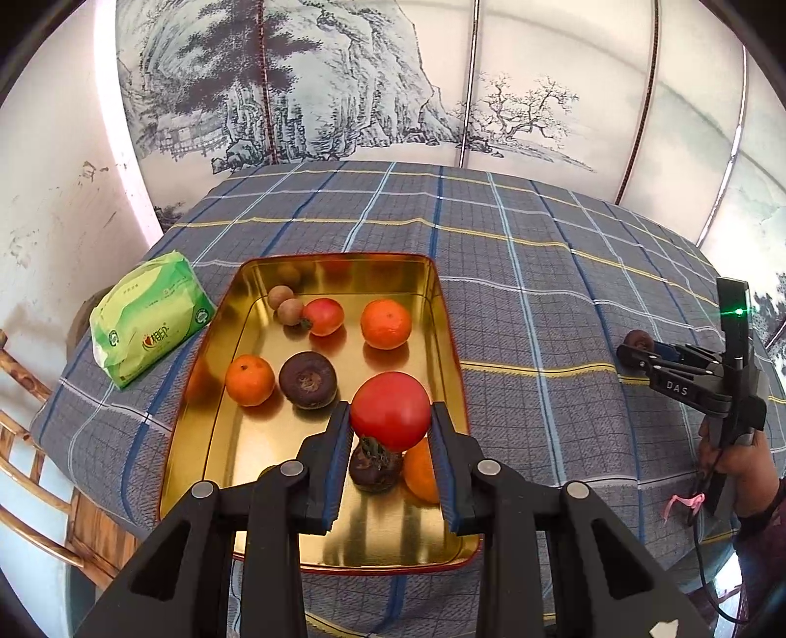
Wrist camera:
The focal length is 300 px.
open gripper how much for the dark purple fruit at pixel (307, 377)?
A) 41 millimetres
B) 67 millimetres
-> A
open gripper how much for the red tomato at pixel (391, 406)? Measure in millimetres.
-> 29 millimetres.
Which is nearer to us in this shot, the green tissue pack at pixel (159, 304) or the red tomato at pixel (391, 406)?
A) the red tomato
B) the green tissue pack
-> A
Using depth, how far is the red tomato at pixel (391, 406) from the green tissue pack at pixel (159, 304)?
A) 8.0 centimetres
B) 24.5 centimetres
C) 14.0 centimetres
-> B
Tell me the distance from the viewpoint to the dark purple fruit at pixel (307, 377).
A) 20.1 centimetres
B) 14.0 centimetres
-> A
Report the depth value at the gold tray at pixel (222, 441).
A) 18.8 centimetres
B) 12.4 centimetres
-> A
